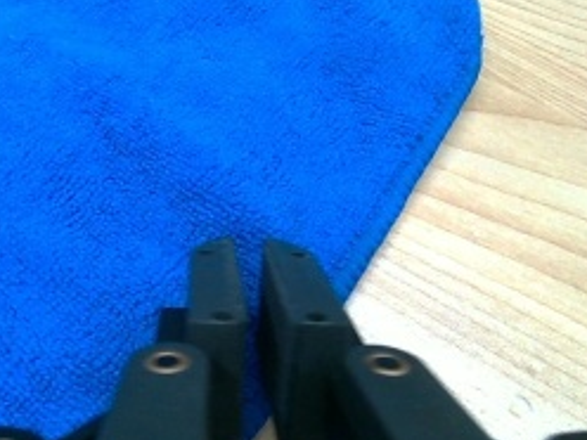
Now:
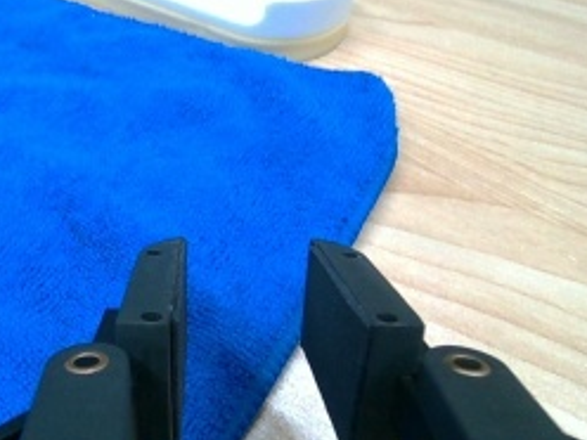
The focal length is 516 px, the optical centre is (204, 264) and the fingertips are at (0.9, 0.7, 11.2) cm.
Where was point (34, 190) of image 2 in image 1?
[63, 90]
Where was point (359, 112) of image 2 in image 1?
[438, 15]
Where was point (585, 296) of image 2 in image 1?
out of view
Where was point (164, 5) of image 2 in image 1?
out of view
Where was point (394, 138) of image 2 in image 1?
[478, 46]
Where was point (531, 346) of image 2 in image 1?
out of view
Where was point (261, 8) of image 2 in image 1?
out of view
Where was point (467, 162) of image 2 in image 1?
[558, 80]
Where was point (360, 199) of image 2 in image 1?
[438, 115]
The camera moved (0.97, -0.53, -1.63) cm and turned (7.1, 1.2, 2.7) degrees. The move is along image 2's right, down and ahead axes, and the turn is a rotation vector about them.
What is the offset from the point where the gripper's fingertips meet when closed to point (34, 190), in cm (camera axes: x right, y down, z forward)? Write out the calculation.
Match in image 1: (63, 90)
Lens distortion: small
With the camera's turn undone = (63, 90) rotated by (-7.1, -1.2, -2.7) degrees = (50, 165)
Shift in y = 165 - 190 = -25 px
Pixels from centre = 165 - 264 = -99 px
Depth = (focal length * move down - pixels from centre * move ahead) / shift = (516 * (-0.53) - (-99) * (-1.63)) / (-25) = (-273.48 - 161.37) / (-25) = -434.85 / (-25) = 17.4 cm
Right of the camera = (x - centre x) * depth / focal length = (34 - 204) * 17.4 / 516 = -5.7 cm
Down from the camera = (y - centre y) * depth / focal length = (190 - 264) * 17.4 / 516 = -2.5 cm
From the fingertips = (right, down, depth) - fingertips = (-5.7, -2.5, 17.4) - (0.9, 0.7, 11.2) = (-6.6, -3.2, 6.2) cm
Between the fingers? no
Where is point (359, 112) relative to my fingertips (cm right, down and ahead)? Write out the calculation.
Match in image 1: (438, 15)
Lens distortion: small
With the camera's turn undone = (438, 15) rotated by (-7.1, -1.2, -2.7) degrees = (404, 82)
Shift in x = 404 - 359 = 45 px
Pixels from centre = 404 - 204 = 200 px
Depth = (focal length * move right - pixels from centre * move ahead) / shift = (516 * 0.97 - 200 * (-1.63)) / 45 = (500.52 - (-326)) / 45 = 826.52 / 45 = 18.4 cm
Right of the camera = (x - centre x) * depth / focal length = (359 - 204) * 18.4 / 516 = 5.5 cm
Down from the camera = (y - centre y) * depth / focal length = (112 - 264) * 18.4 / 516 = -5.4 cm
From the fingertips = (right, down, depth) - fingertips = (5.5, -5.4, 18.4) - (0.9, 0.7, 11.2) = (4.6, -6.1, 7.2) cm
Between the fingers? no
